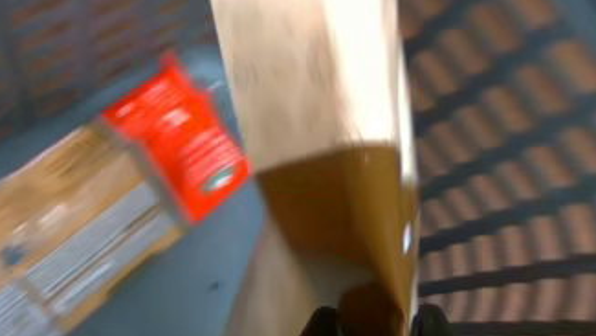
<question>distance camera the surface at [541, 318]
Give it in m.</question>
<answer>0.280 m</answer>
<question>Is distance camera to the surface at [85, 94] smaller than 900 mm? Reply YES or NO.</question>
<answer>YES</answer>
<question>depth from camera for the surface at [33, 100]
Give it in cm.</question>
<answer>33.4 cm</answer>
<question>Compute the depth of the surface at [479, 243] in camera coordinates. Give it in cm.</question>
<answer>34.1 cm</answer>
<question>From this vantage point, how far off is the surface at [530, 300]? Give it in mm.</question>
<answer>297 mm</answer>
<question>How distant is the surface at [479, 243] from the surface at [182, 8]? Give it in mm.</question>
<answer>219 mm</answer>
